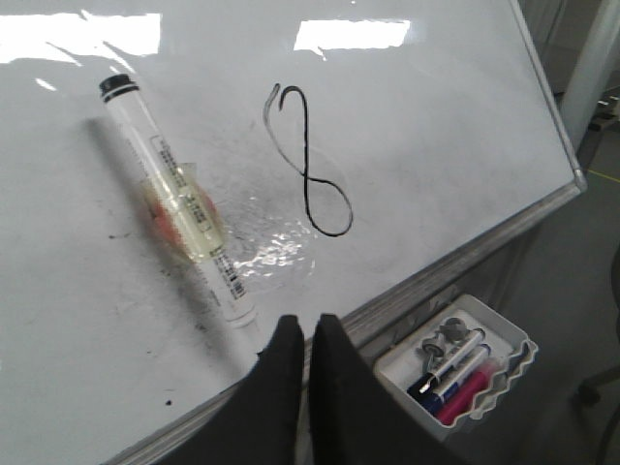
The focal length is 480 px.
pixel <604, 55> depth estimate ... 22.2 inches
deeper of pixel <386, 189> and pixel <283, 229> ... pixel <386, 189>
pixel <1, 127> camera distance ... 7.3 inches
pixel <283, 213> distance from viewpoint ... 10.7 inches
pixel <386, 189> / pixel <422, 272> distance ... 2.6 inches
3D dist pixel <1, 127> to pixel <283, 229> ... 5.5 inches
